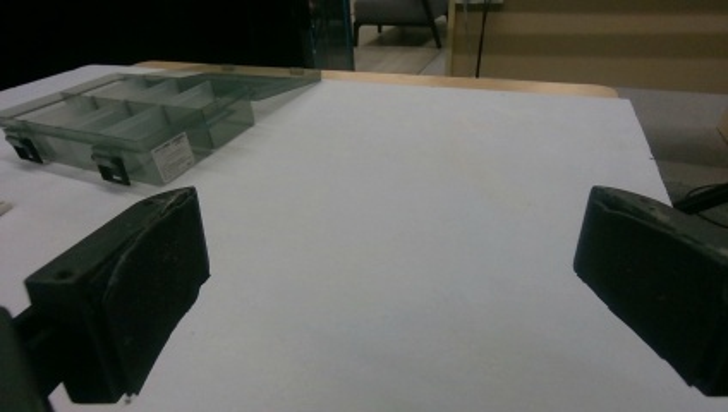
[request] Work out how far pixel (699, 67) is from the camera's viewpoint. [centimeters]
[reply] 110.8cm
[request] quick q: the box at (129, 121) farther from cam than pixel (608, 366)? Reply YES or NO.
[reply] YES
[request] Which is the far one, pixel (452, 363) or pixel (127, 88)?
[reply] Pixel (127, 88)
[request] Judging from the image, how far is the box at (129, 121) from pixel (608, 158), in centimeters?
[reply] 37.8cm
